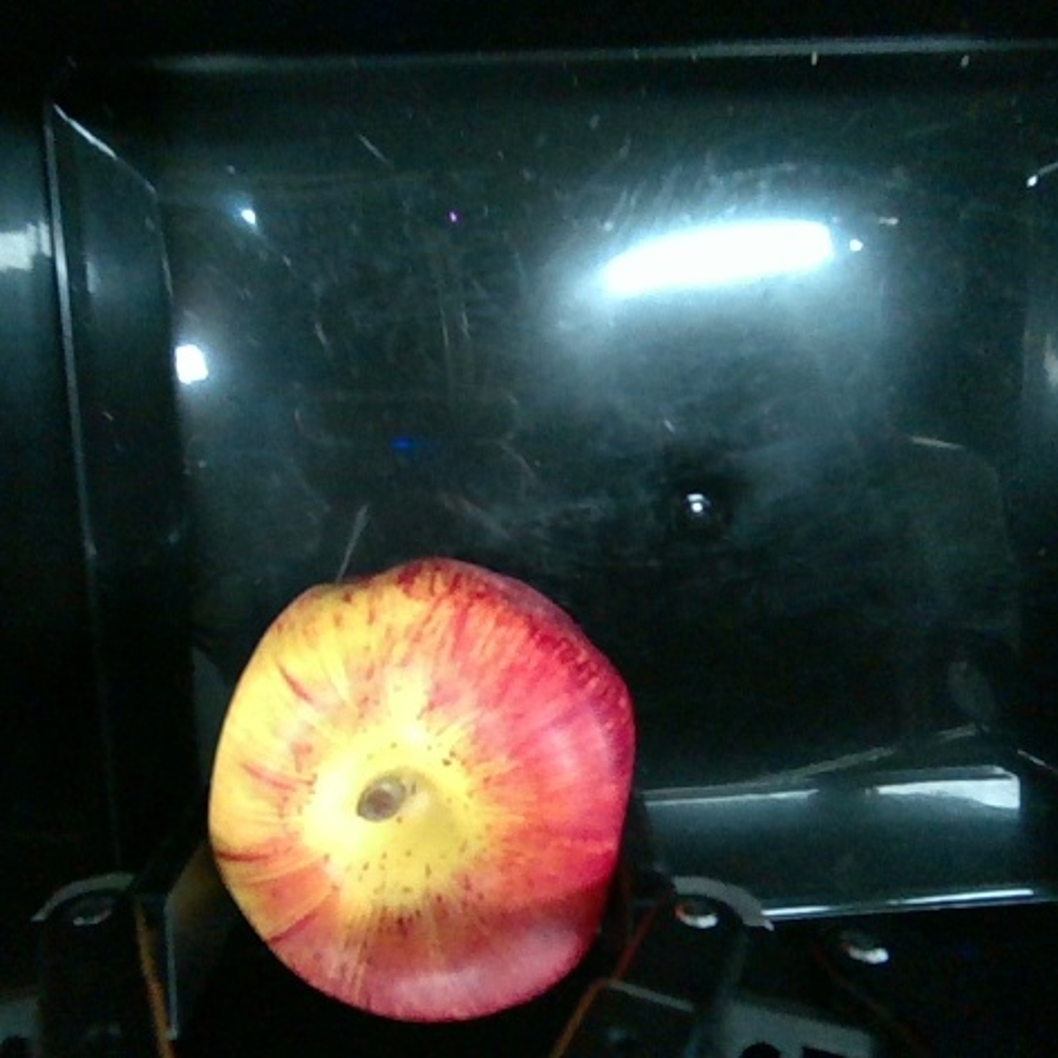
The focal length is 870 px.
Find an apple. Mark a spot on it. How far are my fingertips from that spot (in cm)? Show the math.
Where the fingertips would meet: at (418, 858), depth ≈ 16.4 cm
Apple: at (423, 772), depth ≈ 12.4 cm
Forward = object depth - fingertip depth = 12.4 - 16.4 = -4.0 cm
Right of the fingertips ≈ 0.3 cm
Down from the fingertips ≈ -2.8 cm
Straight-line distance = √(forward² + right² + down²) = √((-4.0)² + 0.3² + (-2.8)²) = 4.9 cm
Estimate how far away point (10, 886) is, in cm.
17.1
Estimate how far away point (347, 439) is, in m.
0.21
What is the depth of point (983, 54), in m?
0.20
